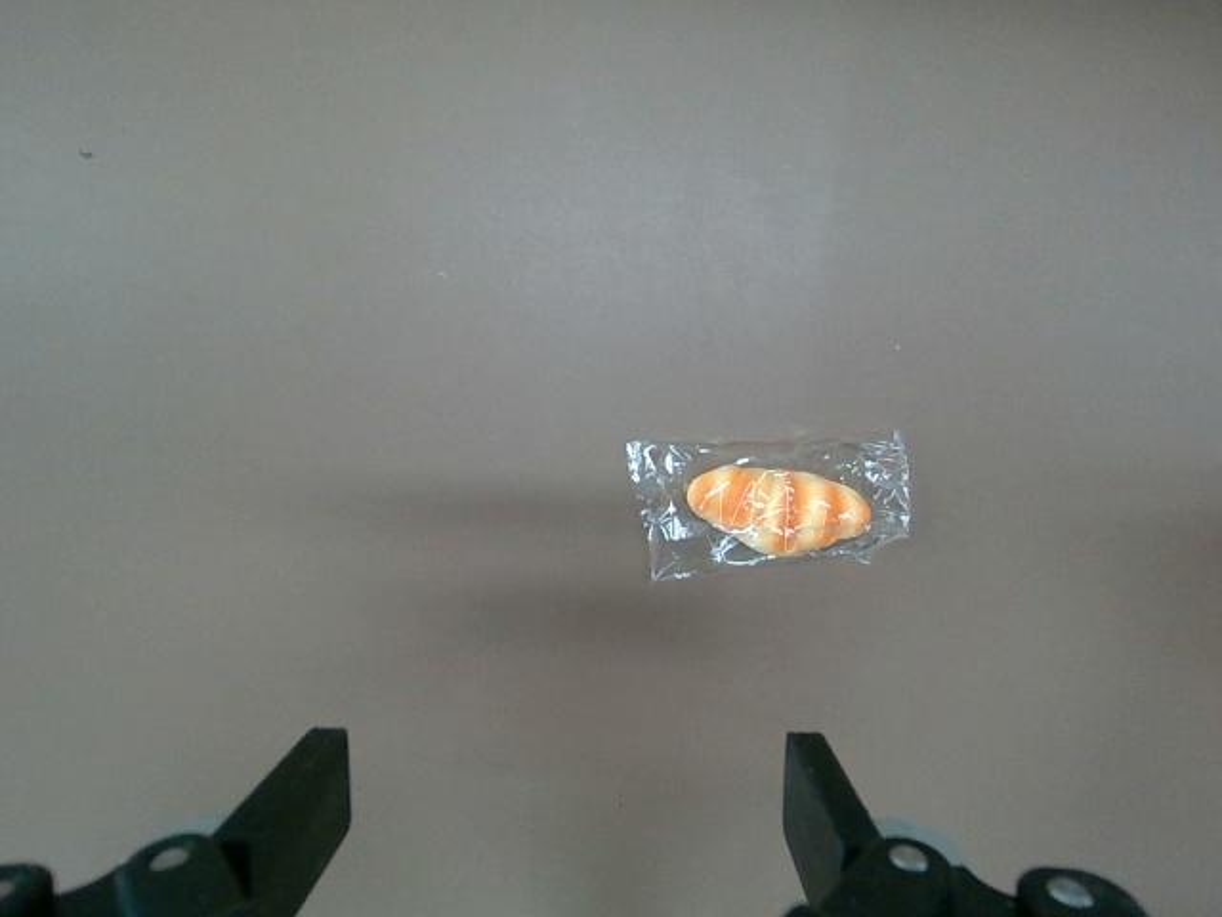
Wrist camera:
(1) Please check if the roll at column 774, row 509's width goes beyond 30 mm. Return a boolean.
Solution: true
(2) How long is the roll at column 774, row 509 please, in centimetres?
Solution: 13.1 cm
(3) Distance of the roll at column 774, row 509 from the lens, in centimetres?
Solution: 51.8 cm
